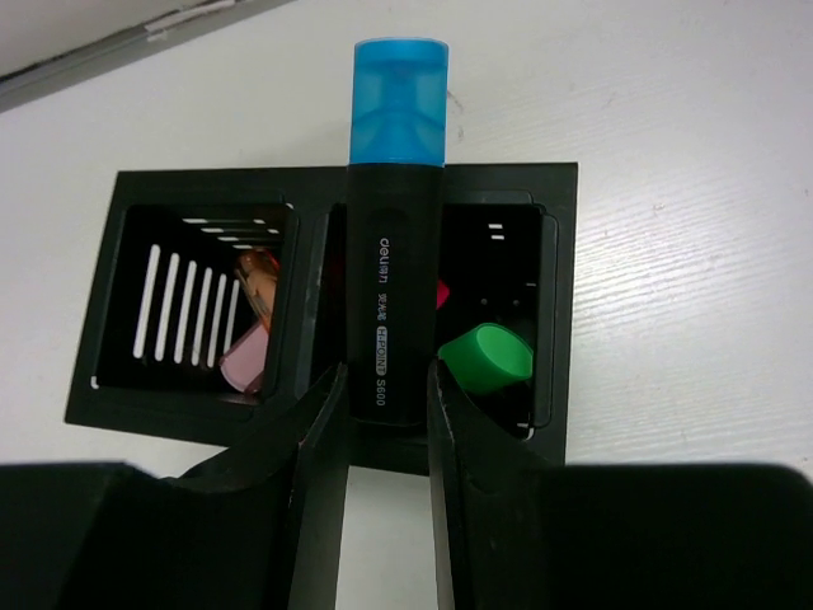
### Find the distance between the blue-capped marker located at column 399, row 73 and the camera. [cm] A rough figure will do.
The blue-capped marker located at column 399, row 73 sits about 13 cm away.

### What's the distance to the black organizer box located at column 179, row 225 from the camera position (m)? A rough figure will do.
Looks like 0.22 m.

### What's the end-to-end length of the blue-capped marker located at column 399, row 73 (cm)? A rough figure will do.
10 cm or so.

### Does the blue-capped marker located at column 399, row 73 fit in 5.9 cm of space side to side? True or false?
true

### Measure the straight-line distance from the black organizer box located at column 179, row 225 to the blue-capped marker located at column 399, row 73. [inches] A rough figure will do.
About 6 in, straight-line.

